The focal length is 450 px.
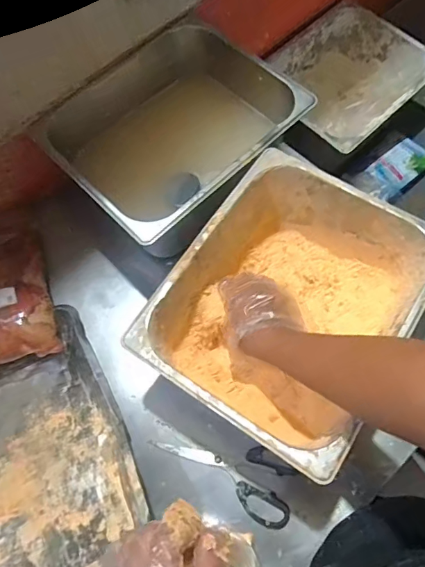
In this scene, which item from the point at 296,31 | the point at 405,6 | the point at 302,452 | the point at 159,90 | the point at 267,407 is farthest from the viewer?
the point at 405,6

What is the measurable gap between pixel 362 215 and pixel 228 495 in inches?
15.53

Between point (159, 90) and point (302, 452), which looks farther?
point (159, 90)

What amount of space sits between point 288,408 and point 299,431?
0.036 meters

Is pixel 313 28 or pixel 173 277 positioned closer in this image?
pixel 173 277

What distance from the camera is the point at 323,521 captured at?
552 millimetres

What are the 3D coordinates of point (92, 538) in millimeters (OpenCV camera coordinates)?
(-134, 285, 506)

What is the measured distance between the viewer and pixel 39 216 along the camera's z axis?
727 millimetres

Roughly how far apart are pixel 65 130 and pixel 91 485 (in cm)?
47.4

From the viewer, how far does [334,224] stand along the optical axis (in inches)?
24.72

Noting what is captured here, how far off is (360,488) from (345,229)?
1.098 ft

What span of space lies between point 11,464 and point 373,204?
0.563 m

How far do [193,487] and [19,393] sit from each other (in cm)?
27.2

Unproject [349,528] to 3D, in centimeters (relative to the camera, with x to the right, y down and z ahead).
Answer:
(15.9, 28.3, 52.3)

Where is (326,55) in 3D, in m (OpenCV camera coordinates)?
(0.268, -0.537, 1.065)

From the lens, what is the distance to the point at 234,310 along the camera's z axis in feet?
1.878

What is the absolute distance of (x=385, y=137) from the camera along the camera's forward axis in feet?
3.324

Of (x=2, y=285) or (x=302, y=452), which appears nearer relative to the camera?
(x=302, y=452)

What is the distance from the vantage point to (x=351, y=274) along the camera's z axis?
0.665m

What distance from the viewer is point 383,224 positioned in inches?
22.44

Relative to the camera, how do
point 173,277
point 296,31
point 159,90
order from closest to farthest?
point 173,277
point 159,90
point 296,31

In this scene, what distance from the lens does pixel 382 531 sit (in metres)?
0.490

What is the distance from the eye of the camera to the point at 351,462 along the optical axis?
57.6cm
